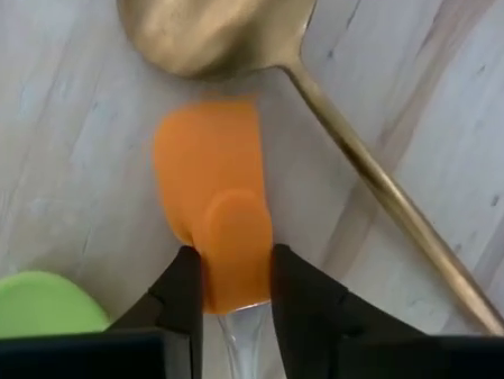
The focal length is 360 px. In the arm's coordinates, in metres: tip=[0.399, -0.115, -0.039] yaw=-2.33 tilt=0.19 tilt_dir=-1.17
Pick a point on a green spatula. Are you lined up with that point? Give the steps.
Green spatula: at (34, 308)
Going straight down, the gripper lands at: (236, 259)
Error right in the picture ≈ -0.060 m
Error up in the picture ≈ -0.013 m
Picture right, in the arm's axes = (cos(yaw), sin(yaw)) = (cos(-2.33), sin(-2.33)) = (-0.688, -0.725)
Picture up, in the arm's axes = (-sin(yaw), cos(yaw)) = (0.725, -0.688)
Move = error right * picture right + error up * picture up = -0.060 * (-0.688, -0.725) + (-0.013) * (0.725, -0.688) = (0.032, 0.052) m
Goal = tip + move = (0.399, -0.115) + (0.032, 0.052) = (0.431, -0.063) m
Distance to move = sqrt(0.032^2 + 0.052^2) = 0.061 m
Lined up (within 0.02 m)? 0.061 >= 0.02, so no
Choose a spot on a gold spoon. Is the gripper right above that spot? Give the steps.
Gold spoon: at (217, 29)
Going straight down, the gripper lands at: (236, 259)
Error right in the picture ≈ -0.005 m
Error up in the picture ≈ 0.064 m
Picture right, in the arm's axes = (cos(yaw), sin(yaw)) = (cos(-2.33), sin(-2.33)) = (-0.688, -0.725)
Picture up, in the arm's axes = (-sin(yaw), cos(yaw)) = (0.725, -0.688)
Move = error right * picture right + error up * picture up = -0.005 * (-0.688, -0.725) + 0.064 * (0.725, -0.688) = (0.050, -0.040) m
Goal = tip + move = (0.399, -0.115) + (0.050, -0.040) = (0.449, -0.155) m
Distance to move = sqrt(0.050^2 + (-0.040)^2) = 0.064 m
Lined up (within 0.02 m)? 0.064 >= 0.02, so no
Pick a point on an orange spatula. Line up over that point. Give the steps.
Orange spatula: at (217, 219)
Going straight down, the gripper lands at: (236, 259)
Error right in the picture ≈ -0.006 m
Error up in the picture ≈ 0.014 m
Picture right, in the arm's axes = (cos(yaw), sin(yaw)) = (cos(-2.33), sin(-2.33)) = (-0.688, -0.725)
Picture up, in the arm's axes = (-sin(yaw), cos(yaw)) = (0.725, -0.688)
Move = error right * picture right + error up * picture up = -0.006 * (-0.688, -0.725) + 0.014 * (0.725, -0.688) = (0.014, -0.005) m
Goal = tip + move = (0.399, -0.115) + (0.014, -0.005) = (0.413, -0.120) m
Distance to move = sqrt(0.014^2 + (-0.005)^2) = 0.015 m
Lined up already (within 0.02 m)? 0.015 < 0.02, so yes
